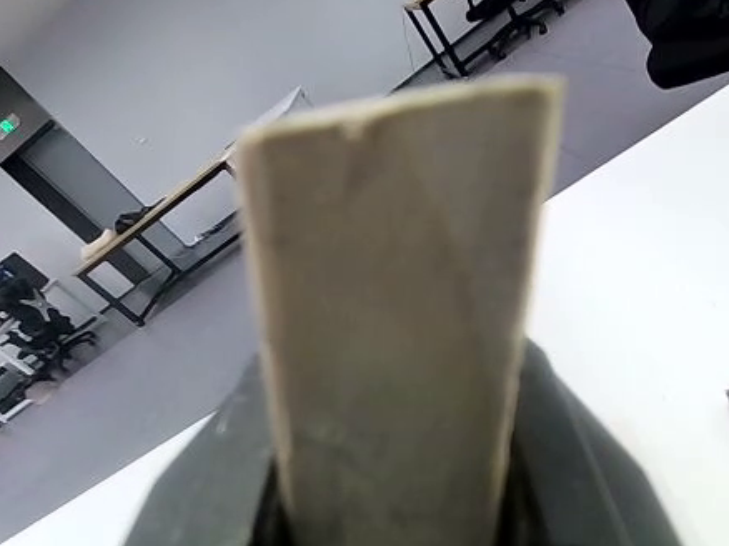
Along the camera's viewing axis, the spot at (245, 182) is 0.053m out.
Along the camera's viewing axis, the spot at (363, 247) is 0.053m out.
Along the camera's viewing axis, the spot at (195, 451) is 0.067m out.
Along the camera's viewing axis, the spot at (703, 413) is 0.230m out.
